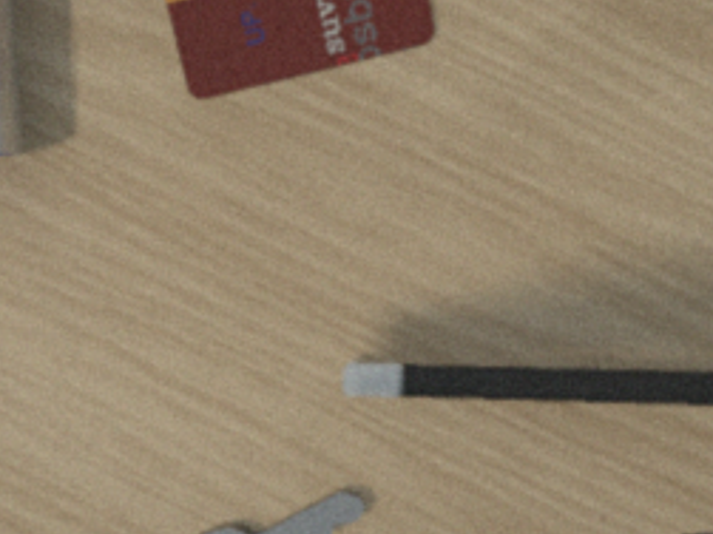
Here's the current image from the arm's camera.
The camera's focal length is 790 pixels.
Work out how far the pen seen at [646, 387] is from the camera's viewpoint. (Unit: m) 0.165 m.
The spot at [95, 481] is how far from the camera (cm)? 18.9 cm.
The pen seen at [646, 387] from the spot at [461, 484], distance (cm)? 4.7 cm.
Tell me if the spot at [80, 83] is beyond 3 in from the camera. Yes.
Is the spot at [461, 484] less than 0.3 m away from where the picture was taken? Yes.
